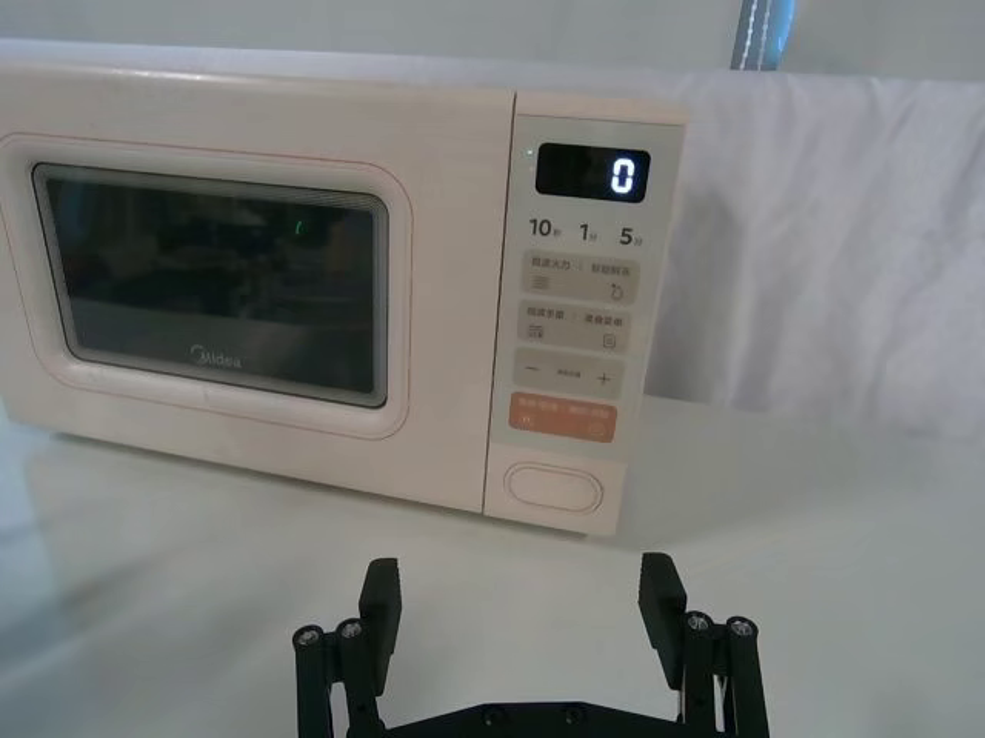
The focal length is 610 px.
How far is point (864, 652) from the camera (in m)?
0.312
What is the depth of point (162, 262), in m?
0.361
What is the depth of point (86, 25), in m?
0.926
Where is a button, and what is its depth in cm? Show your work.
Pixel: (539, 485)
Endpoints: (505, 479), (601, 495)
Apparent size = sqrt((601 - 505)^2 + (495 - 479)^2) = 97 px
Physical size ≈ 5.6 cm
Distance from the camera = focal length * physical size / apparent size = 610 * 5.6 / 97 = 35.2 cm
